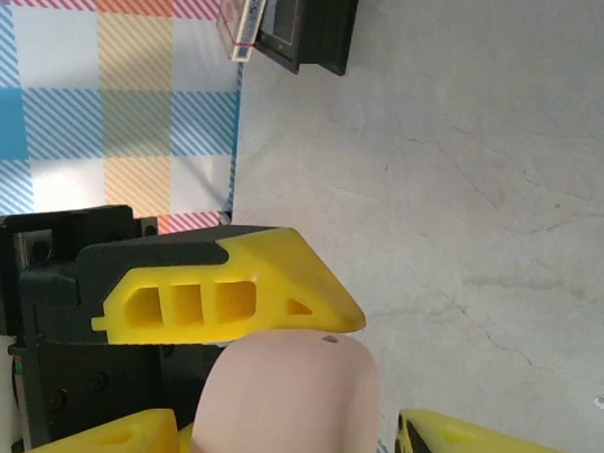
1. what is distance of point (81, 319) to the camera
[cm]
Estimated at 12.8 cm.
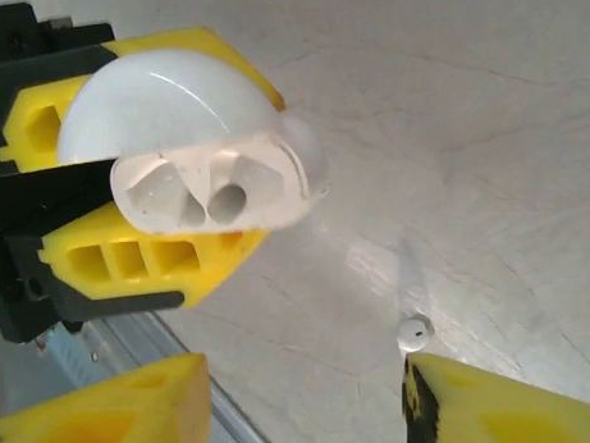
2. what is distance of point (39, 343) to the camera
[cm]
Estimated at 50.2 cm.
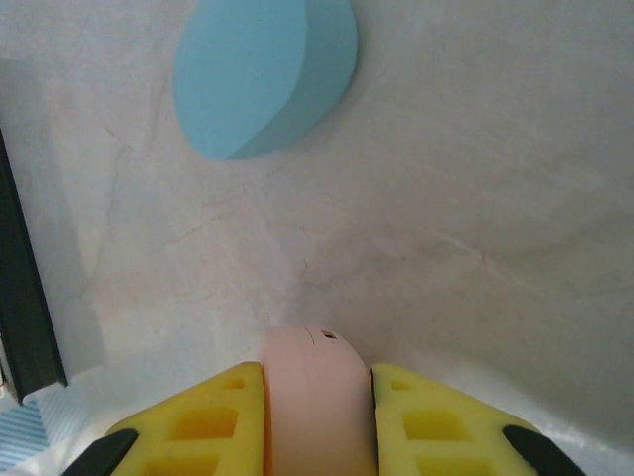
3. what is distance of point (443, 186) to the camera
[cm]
Estimated at 9.4 cm.
